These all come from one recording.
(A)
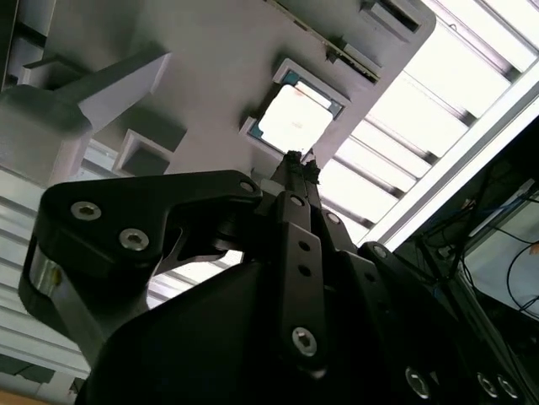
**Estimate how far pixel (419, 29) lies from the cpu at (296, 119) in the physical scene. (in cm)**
9.3cm

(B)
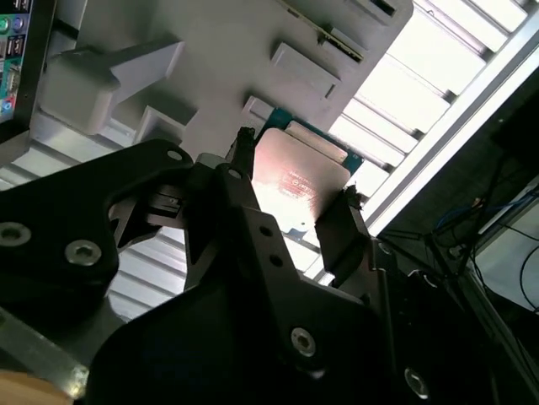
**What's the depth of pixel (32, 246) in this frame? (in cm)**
6.1cm

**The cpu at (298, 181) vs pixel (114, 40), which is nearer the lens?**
the cpu at (298, 181)

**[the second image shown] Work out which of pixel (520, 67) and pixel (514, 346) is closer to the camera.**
pixel (520, 67)

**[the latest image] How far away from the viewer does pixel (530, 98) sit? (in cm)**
106.7cm

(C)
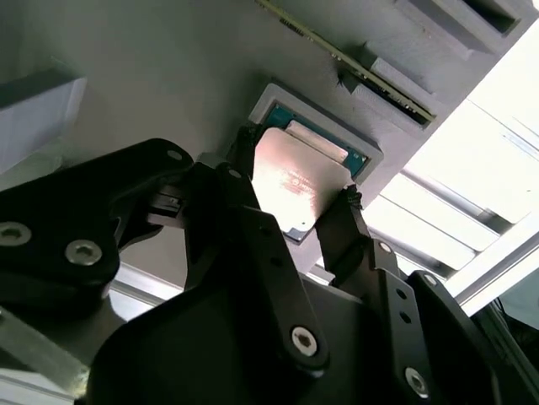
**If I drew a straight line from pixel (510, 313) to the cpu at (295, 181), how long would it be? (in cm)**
146.9cm

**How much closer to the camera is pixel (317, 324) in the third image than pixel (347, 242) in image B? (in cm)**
6.2cm

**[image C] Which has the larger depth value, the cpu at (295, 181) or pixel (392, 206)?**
pixel (392, 206)

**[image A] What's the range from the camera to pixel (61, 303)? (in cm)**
7.5cm

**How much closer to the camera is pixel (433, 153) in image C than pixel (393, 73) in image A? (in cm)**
7.3cm

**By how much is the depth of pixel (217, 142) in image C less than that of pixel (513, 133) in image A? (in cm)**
10.9cm

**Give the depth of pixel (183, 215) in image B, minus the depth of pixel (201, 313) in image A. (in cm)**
3.9cm

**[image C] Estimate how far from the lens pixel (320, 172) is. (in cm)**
14.2cm

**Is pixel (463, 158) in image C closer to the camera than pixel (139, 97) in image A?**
yes

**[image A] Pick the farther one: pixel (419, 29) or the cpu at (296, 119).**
the cpu at (296, 119)

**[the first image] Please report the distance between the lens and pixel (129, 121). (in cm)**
25.7cm

